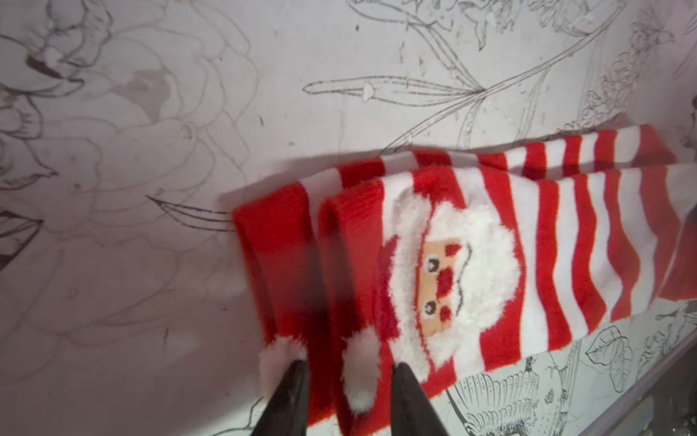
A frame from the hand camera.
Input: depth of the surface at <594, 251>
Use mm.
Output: 161 mm.
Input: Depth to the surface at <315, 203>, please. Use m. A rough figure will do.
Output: 0.10 m.
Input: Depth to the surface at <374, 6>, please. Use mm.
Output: 111 mm.
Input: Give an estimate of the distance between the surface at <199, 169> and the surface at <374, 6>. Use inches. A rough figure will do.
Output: 3 in.
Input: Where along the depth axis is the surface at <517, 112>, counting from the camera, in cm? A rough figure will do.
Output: 15 cm.
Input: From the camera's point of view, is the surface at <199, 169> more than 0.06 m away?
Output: Yep.
